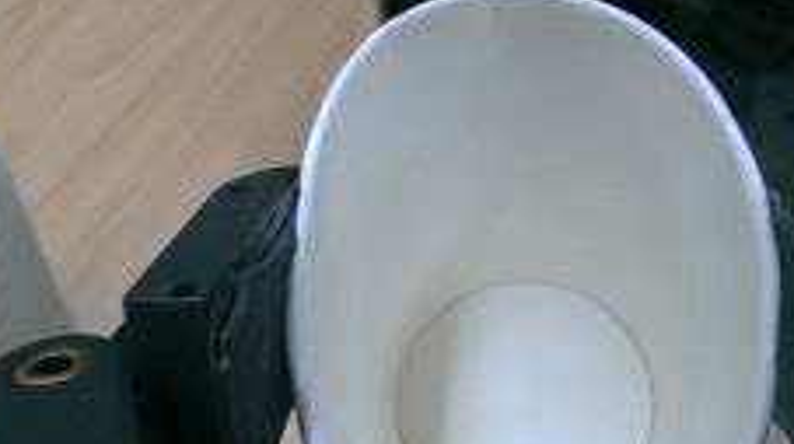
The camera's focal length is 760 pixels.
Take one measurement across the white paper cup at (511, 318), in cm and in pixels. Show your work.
Real size ≈ 5.8 cm
Opposite edges: (292, 318), (774, 318)
Size in pixels = 774 - 292 = 482 px
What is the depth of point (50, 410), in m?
0.064
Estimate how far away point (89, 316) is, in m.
0.247
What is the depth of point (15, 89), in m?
0.311
